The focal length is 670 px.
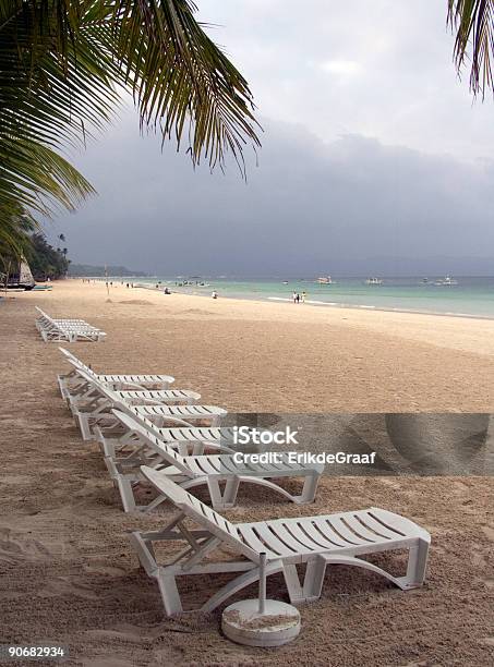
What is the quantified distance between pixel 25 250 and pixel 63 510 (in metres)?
2.34

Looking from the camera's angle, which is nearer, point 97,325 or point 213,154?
point 213,154

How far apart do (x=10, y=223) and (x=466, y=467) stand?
352 cm

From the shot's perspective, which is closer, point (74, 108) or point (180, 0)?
point (180, 0)

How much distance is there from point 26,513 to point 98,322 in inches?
606

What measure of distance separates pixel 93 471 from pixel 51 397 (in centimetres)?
287

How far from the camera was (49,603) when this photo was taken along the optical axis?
266 centimetres

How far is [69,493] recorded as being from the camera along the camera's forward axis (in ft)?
13.3

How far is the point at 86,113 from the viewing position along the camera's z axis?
294cm

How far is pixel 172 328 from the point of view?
16.5m

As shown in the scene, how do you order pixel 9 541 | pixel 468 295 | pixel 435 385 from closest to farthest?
pixel 9 541 < pixel 435 385 < pixel 468 295

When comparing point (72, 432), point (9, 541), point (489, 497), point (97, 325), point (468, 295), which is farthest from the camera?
point (468, 295)

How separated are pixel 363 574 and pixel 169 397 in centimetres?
329

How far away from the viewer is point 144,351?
1162 cm

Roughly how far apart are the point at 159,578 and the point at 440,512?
1897 mm

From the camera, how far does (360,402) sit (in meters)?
7.22

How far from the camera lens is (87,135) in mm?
2918

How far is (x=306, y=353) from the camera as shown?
11.8 metres

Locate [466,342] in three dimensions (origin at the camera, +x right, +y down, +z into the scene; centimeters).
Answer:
(500, 21, 1523)

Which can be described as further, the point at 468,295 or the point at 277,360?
the point at 468,295

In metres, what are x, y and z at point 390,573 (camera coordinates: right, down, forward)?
(0.66, 1.10, 3.06)

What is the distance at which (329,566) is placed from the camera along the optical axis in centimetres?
311

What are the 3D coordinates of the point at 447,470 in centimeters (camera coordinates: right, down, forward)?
(144, 98, 479)
